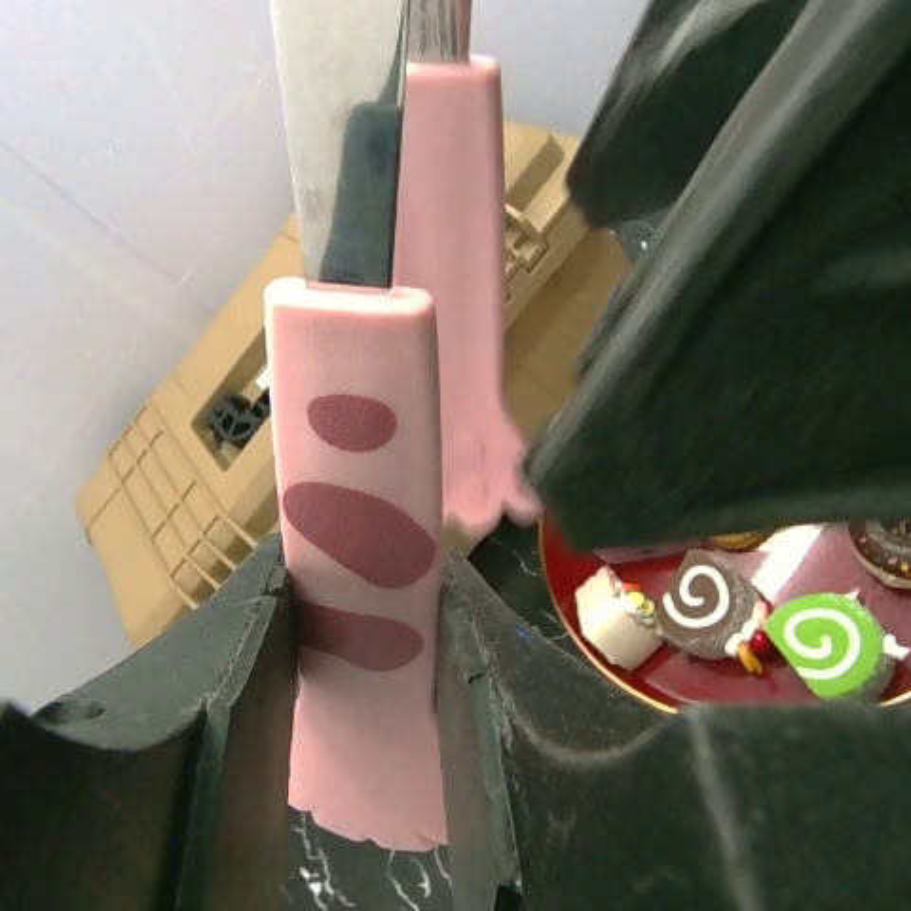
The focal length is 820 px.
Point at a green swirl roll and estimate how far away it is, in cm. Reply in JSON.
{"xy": [845, 653], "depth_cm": 42.3}
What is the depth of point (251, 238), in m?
0.691
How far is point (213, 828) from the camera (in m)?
0.065
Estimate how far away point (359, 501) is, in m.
0.110
